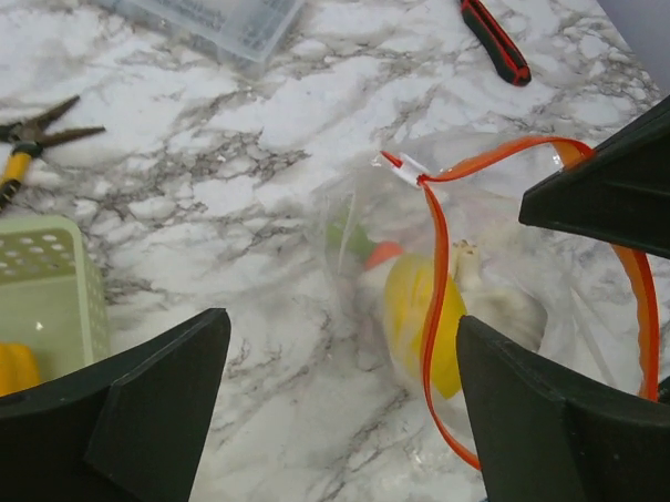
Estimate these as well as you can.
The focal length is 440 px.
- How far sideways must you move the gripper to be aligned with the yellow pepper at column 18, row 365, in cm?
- About 22.9 cm left, I think.
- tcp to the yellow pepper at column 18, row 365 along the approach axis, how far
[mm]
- 60 mm more.
